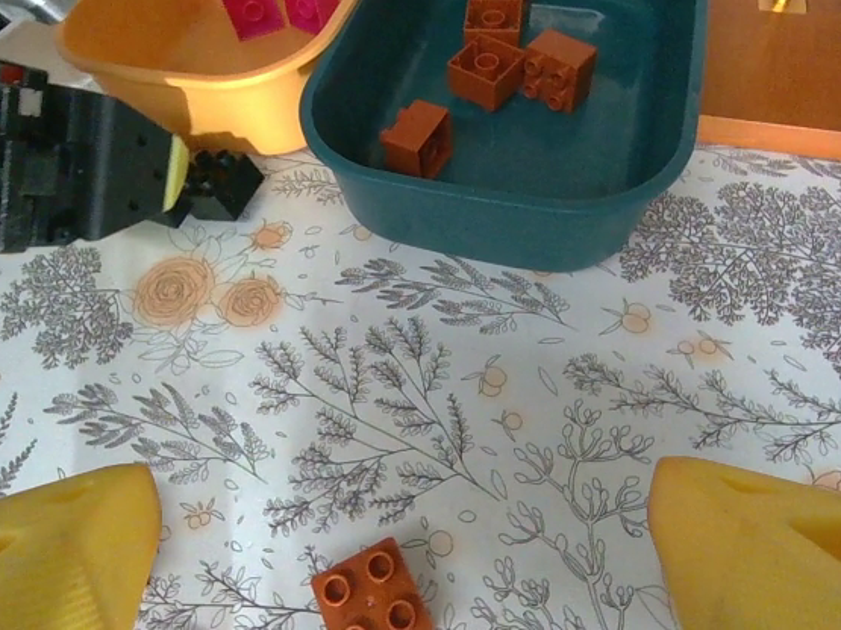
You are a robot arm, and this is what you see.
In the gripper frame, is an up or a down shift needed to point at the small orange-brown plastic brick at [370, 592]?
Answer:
down
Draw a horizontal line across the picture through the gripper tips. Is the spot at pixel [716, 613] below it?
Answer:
yes
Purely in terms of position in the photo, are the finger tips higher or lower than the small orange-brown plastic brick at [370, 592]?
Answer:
higher
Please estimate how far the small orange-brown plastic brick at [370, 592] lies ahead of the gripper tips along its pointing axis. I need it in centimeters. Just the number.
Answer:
6.1
